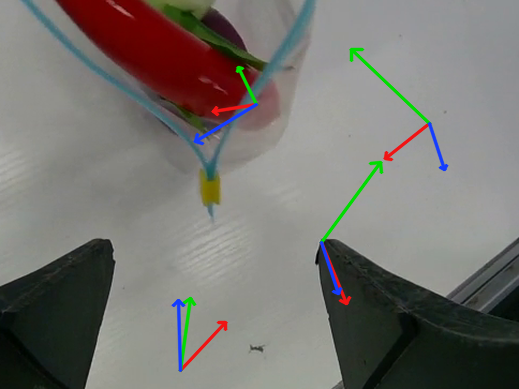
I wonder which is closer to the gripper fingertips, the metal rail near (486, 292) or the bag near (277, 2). the bag
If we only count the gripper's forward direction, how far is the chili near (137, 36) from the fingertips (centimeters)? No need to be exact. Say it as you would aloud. six centimetres
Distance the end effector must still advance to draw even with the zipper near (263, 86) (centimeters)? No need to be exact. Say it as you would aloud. eight centimetres
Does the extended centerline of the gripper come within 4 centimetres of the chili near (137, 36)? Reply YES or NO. NO
